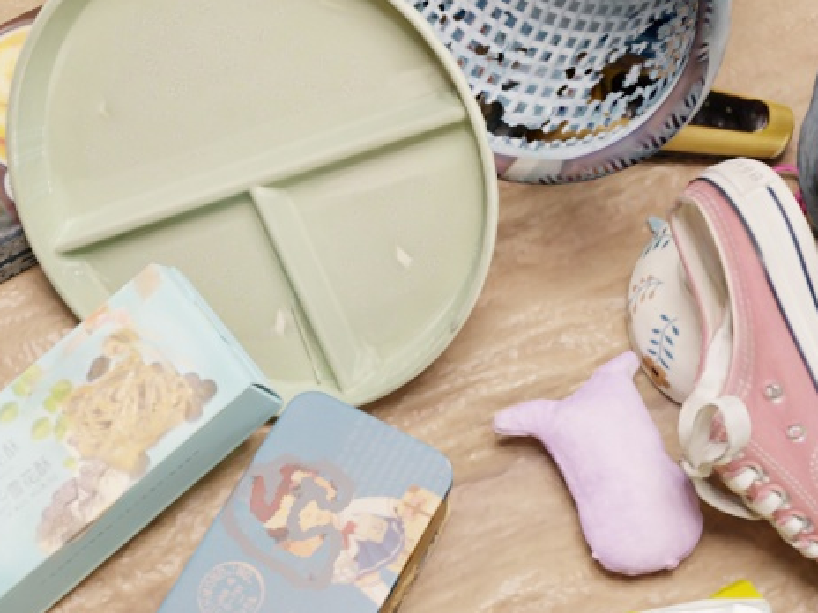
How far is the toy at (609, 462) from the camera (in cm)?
77.8
